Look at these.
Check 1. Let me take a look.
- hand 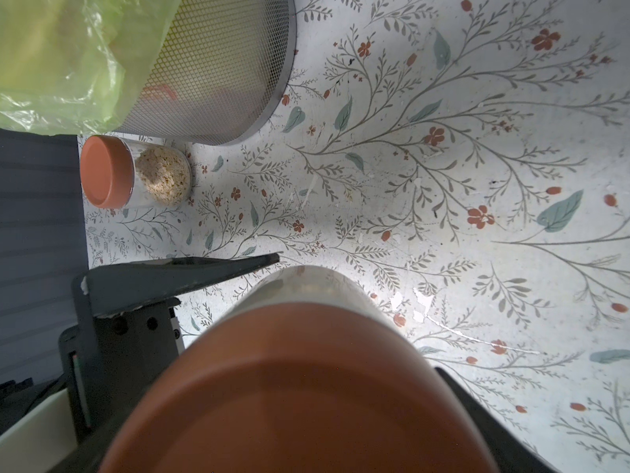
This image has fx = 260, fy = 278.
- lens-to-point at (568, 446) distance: 0.220 m
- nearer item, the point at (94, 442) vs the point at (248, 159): the point at (94, 442)
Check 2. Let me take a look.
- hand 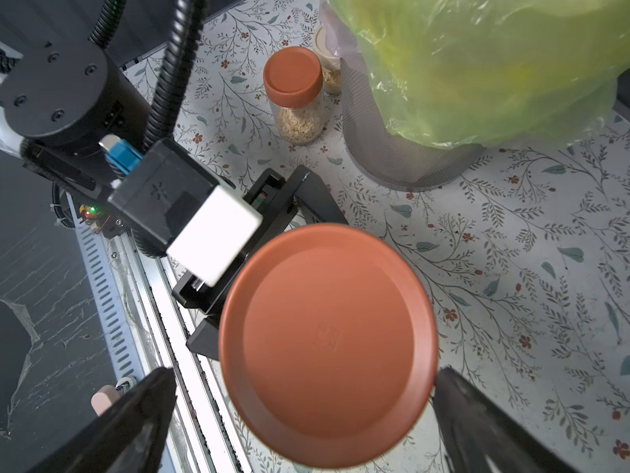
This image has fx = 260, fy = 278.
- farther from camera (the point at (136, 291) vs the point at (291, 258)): the point at (136, 291)
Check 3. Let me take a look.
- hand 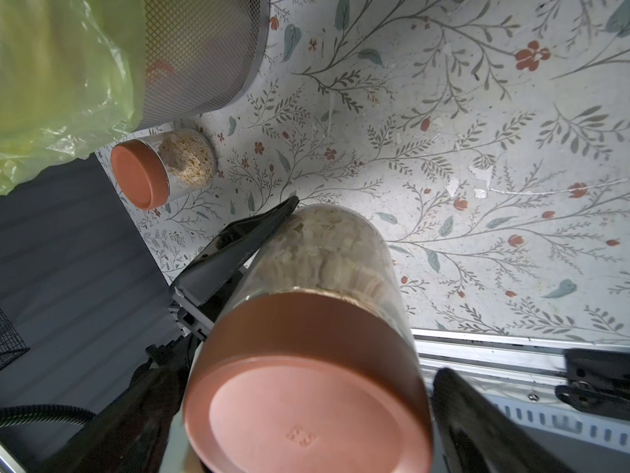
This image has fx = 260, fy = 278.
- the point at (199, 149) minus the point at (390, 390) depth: 0.300 m
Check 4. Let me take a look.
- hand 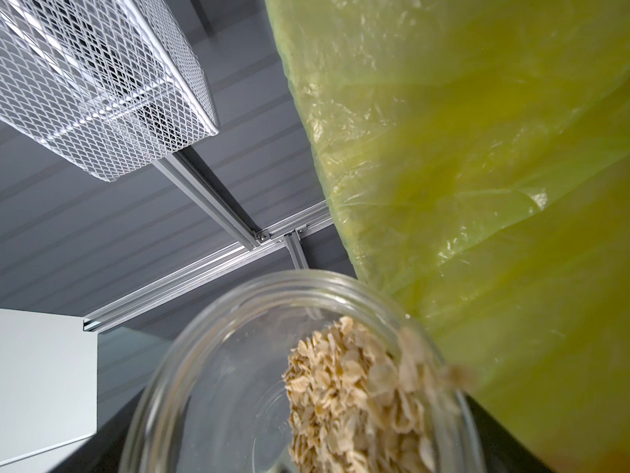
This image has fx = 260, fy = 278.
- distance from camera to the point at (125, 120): 0.180 m
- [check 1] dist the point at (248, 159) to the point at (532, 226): 0.300 m
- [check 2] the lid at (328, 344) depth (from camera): 0.100 m
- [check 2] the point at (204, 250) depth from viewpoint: 0.093 m
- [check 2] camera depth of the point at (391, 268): 0.103 m
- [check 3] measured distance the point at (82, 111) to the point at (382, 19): 0.236 m
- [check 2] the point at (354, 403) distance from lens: 0.097 m
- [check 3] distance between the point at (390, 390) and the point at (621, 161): 0.261 m
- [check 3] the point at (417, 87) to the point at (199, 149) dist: 0.288 m
